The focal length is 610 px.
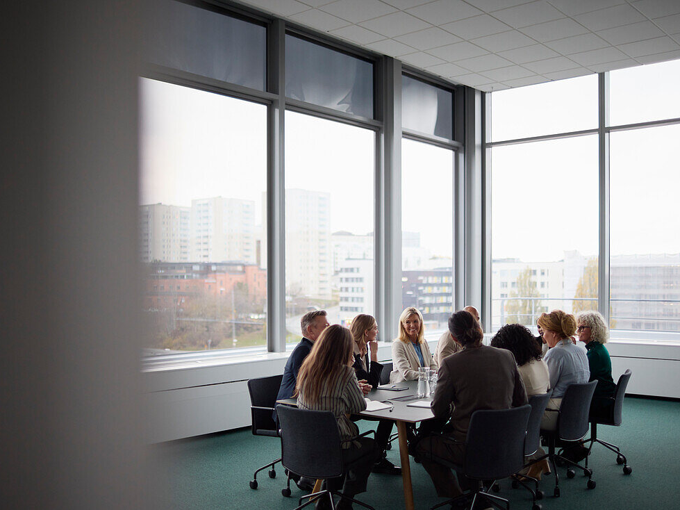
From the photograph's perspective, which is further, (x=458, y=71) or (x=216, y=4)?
(x=458, y=71)

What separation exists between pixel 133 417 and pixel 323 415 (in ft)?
9.22

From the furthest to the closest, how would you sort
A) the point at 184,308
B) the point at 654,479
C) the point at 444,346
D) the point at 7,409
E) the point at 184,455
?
the point at 444,346
the point at 654,479
the point at 184,308
the point at 184,455
the point at 7,409

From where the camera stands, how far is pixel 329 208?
705 centimetres

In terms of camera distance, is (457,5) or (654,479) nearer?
(654,479)

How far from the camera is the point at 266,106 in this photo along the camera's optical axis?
639cm

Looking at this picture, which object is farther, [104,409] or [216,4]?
[216,4]

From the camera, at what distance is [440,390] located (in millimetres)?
3457

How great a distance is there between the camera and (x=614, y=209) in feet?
26.2

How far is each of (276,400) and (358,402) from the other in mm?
962

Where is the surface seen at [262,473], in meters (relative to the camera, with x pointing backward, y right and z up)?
(-4.58, -0.58, -1.64)

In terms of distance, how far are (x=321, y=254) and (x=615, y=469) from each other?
368cm

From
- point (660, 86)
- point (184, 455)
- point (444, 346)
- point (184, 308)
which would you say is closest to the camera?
point (184, 455)

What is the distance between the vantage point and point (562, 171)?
847cm

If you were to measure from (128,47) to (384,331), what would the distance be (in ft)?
23.8

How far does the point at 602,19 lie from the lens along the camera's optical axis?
5.95m

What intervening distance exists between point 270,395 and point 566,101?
6.16 meters

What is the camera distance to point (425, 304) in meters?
8.38

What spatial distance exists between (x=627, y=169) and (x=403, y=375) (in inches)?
193

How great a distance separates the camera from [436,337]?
8.23 metres

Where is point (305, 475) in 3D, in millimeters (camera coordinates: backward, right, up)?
(-3344, -186, -1211)

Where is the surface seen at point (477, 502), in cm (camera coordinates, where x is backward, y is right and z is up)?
(-360, 82, -147)

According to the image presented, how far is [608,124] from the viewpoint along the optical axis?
798 cm
